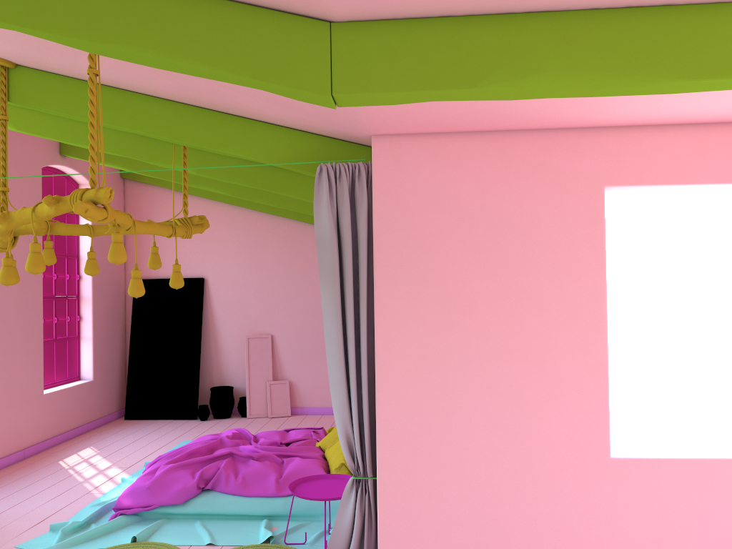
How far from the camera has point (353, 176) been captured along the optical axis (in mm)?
4080

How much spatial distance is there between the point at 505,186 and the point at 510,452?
163 cm

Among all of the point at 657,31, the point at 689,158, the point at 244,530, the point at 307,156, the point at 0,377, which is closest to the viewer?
the point at 657,31

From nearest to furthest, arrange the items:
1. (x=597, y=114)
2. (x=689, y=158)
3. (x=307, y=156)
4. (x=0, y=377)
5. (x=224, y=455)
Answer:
1. (x=597, y=114)
2. (x=689, y=158)
3. (x=307, y=156)
4. (x=224, y=455)
5. (x=0, y=377)

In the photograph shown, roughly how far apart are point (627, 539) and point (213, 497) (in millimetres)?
3384

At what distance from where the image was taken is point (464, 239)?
154 inches

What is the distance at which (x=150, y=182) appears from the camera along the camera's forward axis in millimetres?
10193

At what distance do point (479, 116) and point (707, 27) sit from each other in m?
1.50

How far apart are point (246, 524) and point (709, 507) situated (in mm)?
3505

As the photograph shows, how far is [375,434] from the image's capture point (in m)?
4.25

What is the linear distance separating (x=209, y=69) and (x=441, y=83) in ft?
2.78

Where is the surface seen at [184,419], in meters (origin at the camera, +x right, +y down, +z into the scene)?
(-2.80, 2.12, 9.77)

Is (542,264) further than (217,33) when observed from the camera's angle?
Yes

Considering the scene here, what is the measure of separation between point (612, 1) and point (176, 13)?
1.55 meters

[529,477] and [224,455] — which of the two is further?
[224,455]

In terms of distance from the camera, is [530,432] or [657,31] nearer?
[657,31]

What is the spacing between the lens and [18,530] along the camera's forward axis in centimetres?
529

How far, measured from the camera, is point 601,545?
12.6 feet

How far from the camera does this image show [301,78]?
7.52 feet

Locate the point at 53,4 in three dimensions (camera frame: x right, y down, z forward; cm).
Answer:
(-117, -104, 237)

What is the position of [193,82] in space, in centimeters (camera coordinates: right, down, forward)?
(-102, -118, 375)

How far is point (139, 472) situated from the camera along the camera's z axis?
22.7 feet

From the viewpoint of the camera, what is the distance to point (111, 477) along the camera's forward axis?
6.77 metres
